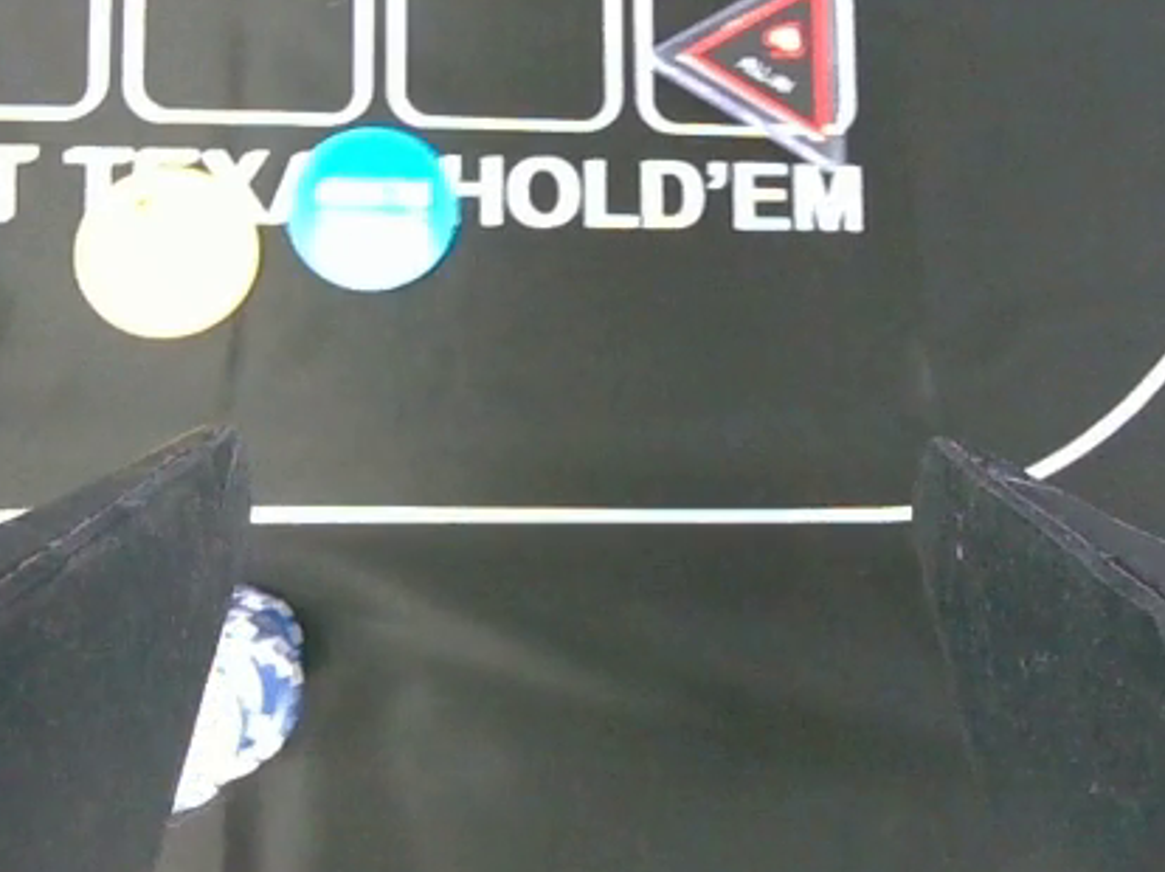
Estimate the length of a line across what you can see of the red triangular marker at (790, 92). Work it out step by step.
Real size ≈ 6.0 cm
Edge pixels: (741, 4), (830, 164)
Size in pixels = √((830 - 741)² + (164 - 4)²) = 183 px
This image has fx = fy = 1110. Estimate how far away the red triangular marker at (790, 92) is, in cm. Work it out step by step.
Distance = focal length × real size / size in pixels = 1110 × 6.0 / 183 = 36.4 cm
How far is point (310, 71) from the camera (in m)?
0.341
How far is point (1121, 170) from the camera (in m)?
0.381
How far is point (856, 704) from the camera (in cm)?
35.4
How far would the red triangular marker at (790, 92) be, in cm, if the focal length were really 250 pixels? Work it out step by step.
Distance = focal length × real size / size in pixels = 250 × 6.0 / 183 = 8.2 cm
